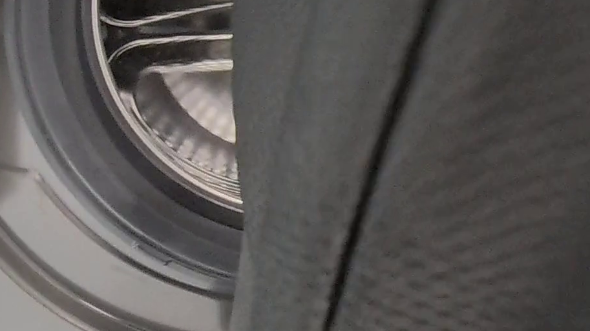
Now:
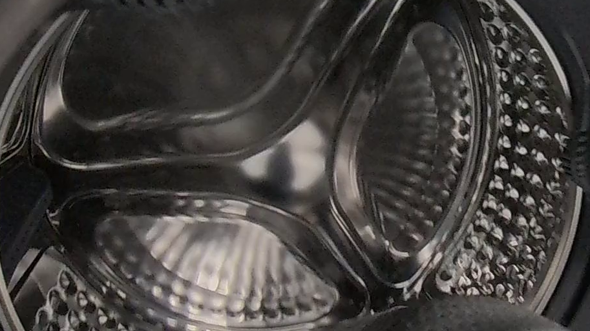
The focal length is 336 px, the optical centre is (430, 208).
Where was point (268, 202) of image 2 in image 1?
hidden
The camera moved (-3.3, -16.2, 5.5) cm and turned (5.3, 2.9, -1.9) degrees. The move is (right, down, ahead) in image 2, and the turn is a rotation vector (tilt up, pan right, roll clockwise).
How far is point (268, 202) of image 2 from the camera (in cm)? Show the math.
In image 1: hidden, so can't triangulate
Depth ≈ 31.8 cm
